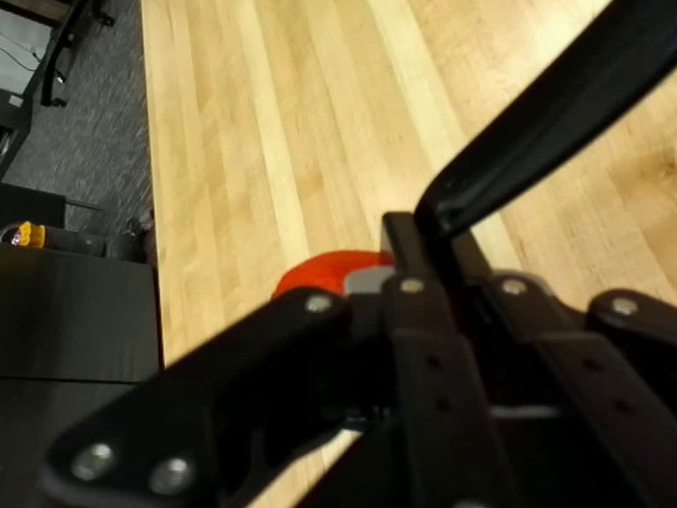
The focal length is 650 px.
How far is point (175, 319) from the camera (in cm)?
54.2
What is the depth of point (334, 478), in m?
0.083
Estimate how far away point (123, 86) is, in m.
3.810
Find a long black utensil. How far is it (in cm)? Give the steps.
Position in the image: (630, 56)
Opposite edges: (603, 10), (670, 74)
Span in the image = √((670 − 603)² + (74 − 10)²) = 93 px
Actual span ≈ 1.4 cm
Distance from the camera = focal length × actual span / span in the image = 650 × 1.4 / 93 = 9.8 cm
